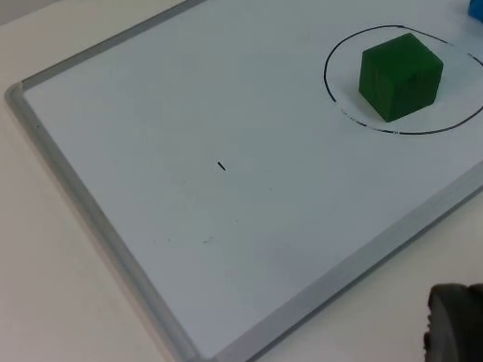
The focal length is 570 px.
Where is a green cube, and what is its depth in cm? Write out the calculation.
Location: (401, 71)
Opposite edges: (361, 93), (439, 59)
Span in the image = √((439 - 361)² + (93 - 59)²) = 85 px
Actual span ≈ 7.3 cm
Depth = focal length · actual span / span in the image = 570 · 7.3 / 85 = 49.0 cm
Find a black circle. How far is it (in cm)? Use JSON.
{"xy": [388, 26], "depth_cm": 60.4}
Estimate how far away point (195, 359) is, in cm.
39.7
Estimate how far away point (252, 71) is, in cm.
58.3
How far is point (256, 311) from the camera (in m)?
0.41
